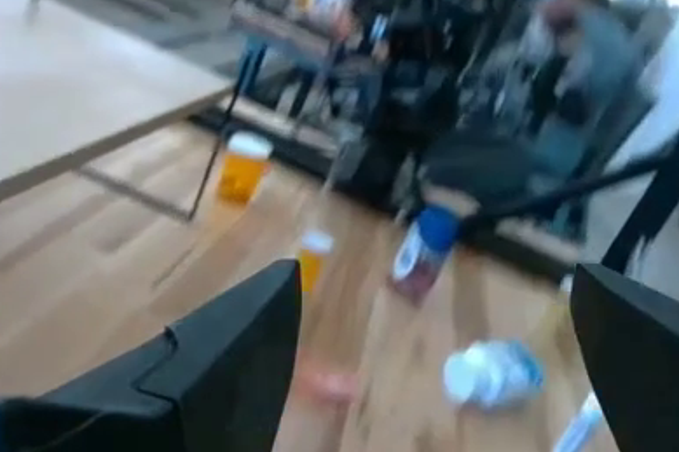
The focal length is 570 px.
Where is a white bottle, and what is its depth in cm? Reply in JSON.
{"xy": [491, 372], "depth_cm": 48.3}
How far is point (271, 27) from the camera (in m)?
1.772
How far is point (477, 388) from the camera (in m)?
0.479
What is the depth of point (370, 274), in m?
0.620
